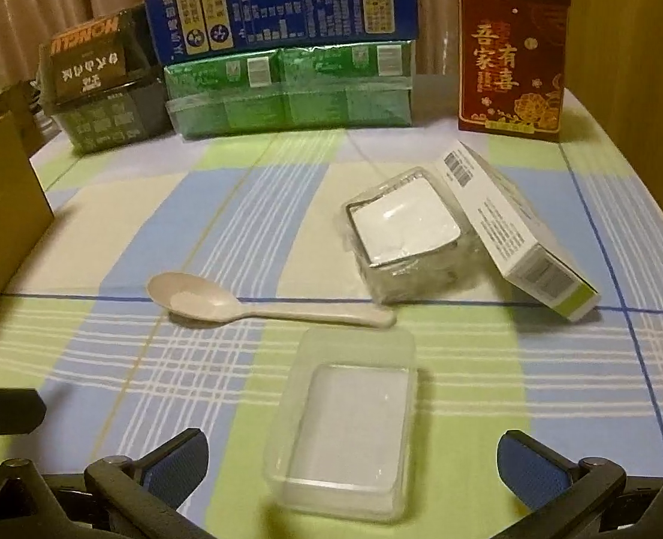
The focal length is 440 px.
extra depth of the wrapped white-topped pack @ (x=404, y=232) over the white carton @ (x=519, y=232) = 5.5 centimeters
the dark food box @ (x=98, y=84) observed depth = 45.4 centimeters
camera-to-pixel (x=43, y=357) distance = 26.5 centimeters
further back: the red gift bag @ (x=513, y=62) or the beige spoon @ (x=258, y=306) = the red gift bag
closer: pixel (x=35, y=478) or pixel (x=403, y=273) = pixel (x=35, y=478)
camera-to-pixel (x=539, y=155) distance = 38.7 centimeters
